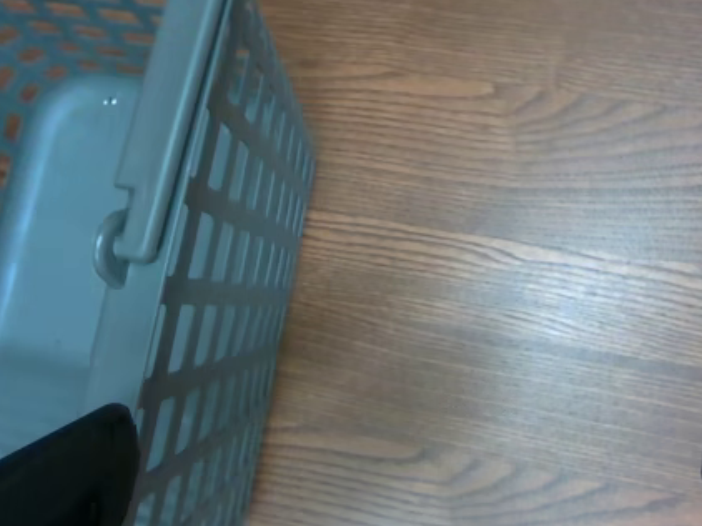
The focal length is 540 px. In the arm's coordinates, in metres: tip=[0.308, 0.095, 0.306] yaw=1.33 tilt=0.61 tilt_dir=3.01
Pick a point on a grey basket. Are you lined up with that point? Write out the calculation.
Grey basket: pixel (82, 318)
Spot straight below the gripper: (441, 353)
Gap right in the picture ≈ -0.284 m
Gap up in the picture ≈ 0.023 m
Picture right, in the arm's axes = (cos(yaw), sin(yaw)) = (cos(1.33), sin(1.33)) = (0.238, 0.971)
Picture up, in the arm's axes = (-sin(yaw), cos(yaw)) = (-0.971, 0.238)
Move = gap right × picture right + gap up × picture up = -0.284 × (0.238, 0.971) + 0.023 × (-0.971, 0.238) = (-0.090, -0.270) m
Target = tip + move = (0.308, 0.095) + (-0.090, -0.270) = (0.218, -0.175) m
Distance to move = √((-0.090)² + (-0.270)²) = 0.285 m
Lined up (within 0.02 m)? 0.285 ≥ 0.02, so no
